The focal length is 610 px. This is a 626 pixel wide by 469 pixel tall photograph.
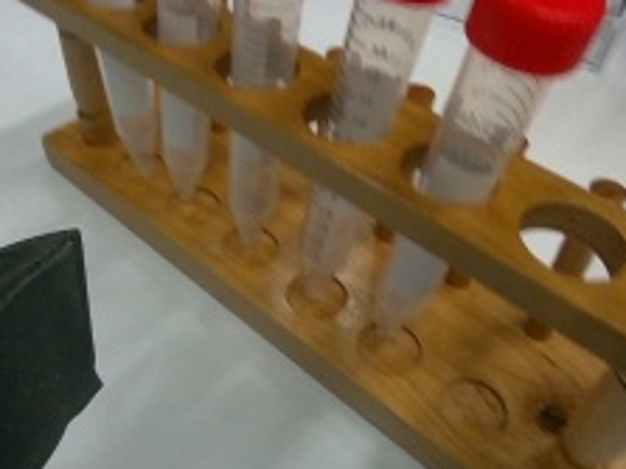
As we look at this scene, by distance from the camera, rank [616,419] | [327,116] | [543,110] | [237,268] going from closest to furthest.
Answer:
[616,419]
[327,116]
[237,268]
[543,110]

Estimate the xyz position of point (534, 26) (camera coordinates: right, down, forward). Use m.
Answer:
(0.035, -0.033, 0.095)

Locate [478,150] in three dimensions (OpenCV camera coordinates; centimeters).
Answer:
(3.2, -1.6, 11.9)

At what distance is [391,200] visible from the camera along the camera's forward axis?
130mm

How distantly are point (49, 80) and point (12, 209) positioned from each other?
3.62 inches

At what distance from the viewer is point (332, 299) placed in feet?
0.65

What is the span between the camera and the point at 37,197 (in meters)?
0.24

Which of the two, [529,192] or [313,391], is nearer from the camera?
[529,192]

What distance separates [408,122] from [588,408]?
7.9cm

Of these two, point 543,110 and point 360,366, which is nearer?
point 360,366

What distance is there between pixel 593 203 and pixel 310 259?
3.31 inches

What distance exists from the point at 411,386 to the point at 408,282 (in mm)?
40

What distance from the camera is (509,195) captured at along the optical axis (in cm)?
13.2

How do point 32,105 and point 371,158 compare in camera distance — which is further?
point 32,105

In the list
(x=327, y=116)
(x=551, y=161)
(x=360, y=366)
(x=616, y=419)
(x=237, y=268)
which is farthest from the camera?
(x=551, y=161)

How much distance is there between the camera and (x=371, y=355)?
0.18 metres

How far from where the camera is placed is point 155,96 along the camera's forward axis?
0.21m

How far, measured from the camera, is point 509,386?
180mm

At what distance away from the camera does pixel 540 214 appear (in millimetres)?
134

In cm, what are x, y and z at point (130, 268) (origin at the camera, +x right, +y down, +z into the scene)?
(-6.6, 1.2, 22.4)

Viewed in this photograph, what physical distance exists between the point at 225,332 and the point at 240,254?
27mm

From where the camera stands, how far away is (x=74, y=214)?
0.787ft
